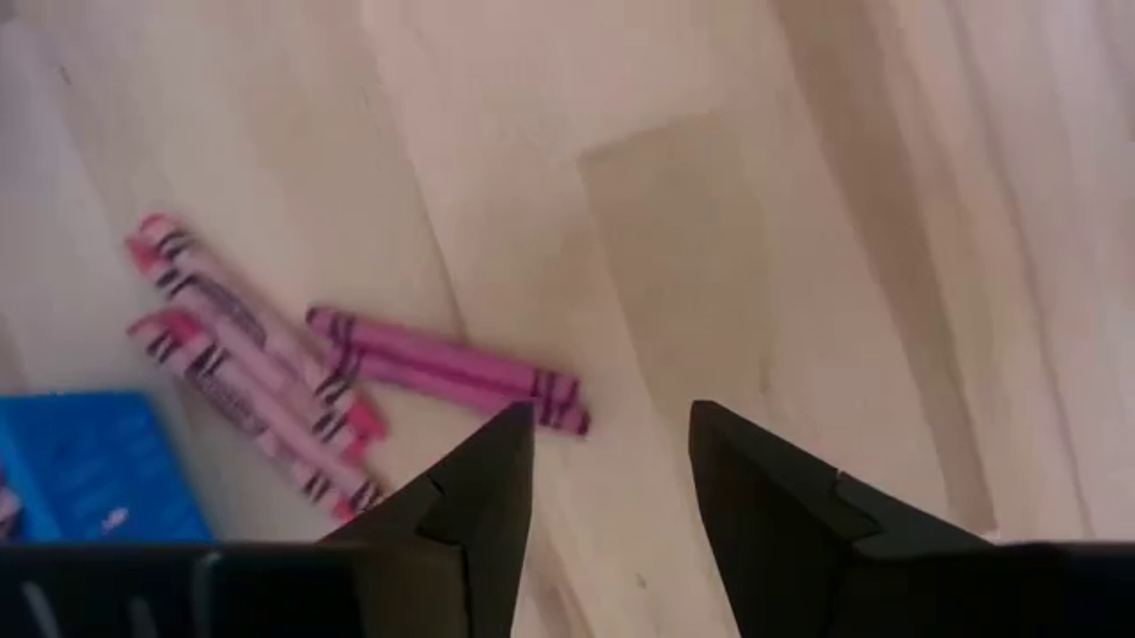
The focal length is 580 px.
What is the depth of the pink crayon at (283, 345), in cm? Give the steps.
Actual size ≈ 9.2 cm
Edges: (145, 218), (383, 437)
Apparent size = sqrt((383 - 145)^2 + (437 - 218)^2) = 323 px
Depth = focal length * actual size / apparent size = 580 * 9.2 / 323 = 16.5 cm
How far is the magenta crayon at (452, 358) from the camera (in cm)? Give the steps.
Actual size ≈ 8.1 cm
Edges: (308, 317), (577, 394)
Apparent size = sqrt((577 - 308)^2 + (394 - 317)^2) = 280 px
Depth = focal length * actual size / apparent size = 580 * 8.1 / 280 = 16.8 cm
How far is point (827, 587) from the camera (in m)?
0.062
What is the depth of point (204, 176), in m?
0.166
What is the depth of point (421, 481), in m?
0.072
